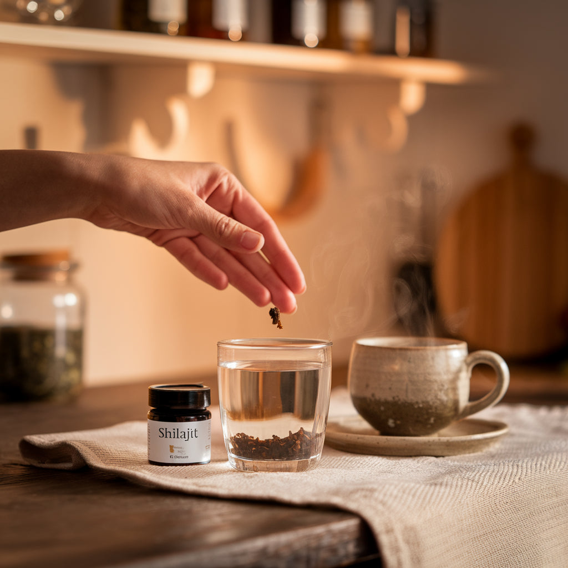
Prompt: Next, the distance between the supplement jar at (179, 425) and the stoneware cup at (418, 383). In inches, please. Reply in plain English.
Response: The real-world distance between the supplement jar at (179, 425) and the stoneware cup at (418, 383) is approximately 7.5 inches.

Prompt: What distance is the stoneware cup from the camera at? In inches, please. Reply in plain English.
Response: The stoneware cup lies at roughly 35.7 inches from the camera.

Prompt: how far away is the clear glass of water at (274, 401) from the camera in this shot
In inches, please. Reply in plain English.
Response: The clear glass of water at (274, 401) lies at roughly 32.9 inches from the camera.

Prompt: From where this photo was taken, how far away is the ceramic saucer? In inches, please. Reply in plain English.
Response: In camera coordinates, the ceramic saucer has a depth of 35.1 inches.

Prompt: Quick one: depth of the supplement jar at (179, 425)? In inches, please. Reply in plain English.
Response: Measured from the camera, the supplement jar at (179, 425) is 33.4 inches away.

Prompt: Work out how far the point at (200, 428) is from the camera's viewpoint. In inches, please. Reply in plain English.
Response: The estimated depth of the point at (200, 428) from the camera is 33.6 inches.

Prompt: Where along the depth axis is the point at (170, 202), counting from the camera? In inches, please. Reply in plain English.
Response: The range from the camera to the point at (170, 202) is 37.3 inches.

